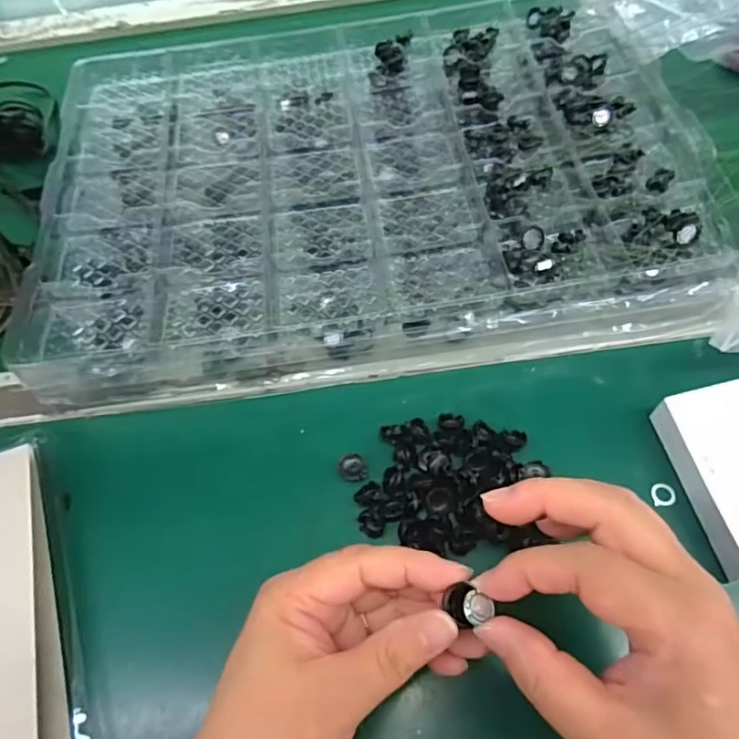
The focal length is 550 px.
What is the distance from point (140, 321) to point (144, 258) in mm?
55

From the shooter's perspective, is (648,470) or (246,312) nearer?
(648,470)

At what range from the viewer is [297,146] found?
1.433ft

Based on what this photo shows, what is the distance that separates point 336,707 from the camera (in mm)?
186

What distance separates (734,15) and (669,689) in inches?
21.91

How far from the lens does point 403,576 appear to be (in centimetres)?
20.7

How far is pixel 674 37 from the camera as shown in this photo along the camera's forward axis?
42.9 cm

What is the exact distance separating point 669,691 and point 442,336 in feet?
0.767

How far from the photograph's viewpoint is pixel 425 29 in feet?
1.519

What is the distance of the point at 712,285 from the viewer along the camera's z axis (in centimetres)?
31.9

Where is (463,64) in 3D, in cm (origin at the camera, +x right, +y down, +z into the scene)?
(7.6, -24.3, 44.5)

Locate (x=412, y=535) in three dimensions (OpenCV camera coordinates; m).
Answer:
(0.024, 0.091, 0.299)

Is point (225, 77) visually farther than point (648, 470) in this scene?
Yes

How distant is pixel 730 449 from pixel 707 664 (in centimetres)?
18.2

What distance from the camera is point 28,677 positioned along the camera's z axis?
271 mm

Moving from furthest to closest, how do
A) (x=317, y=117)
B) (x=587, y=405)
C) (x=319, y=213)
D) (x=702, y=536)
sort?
1. (x=317, y=117)
2. (x=319, y=213)
3. (x=587, y=405)
4. (x=702, y=536)

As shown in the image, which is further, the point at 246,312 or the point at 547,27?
the point at 547,27

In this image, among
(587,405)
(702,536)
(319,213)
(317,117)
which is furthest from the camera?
(317,117)

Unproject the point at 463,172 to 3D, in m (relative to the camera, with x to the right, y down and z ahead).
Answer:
(0.068, -0.139, 0.393)

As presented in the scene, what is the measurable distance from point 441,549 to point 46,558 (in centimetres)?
22.0

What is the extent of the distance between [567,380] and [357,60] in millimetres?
326

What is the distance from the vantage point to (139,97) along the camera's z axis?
467mm

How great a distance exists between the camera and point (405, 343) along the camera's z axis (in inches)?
13.97
